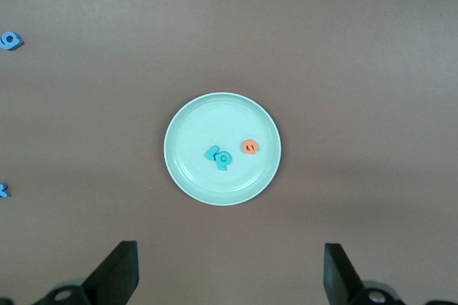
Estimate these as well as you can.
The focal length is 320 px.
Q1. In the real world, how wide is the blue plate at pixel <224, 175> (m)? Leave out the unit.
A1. 0.197

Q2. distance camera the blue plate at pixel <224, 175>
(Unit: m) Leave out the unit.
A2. 0.566

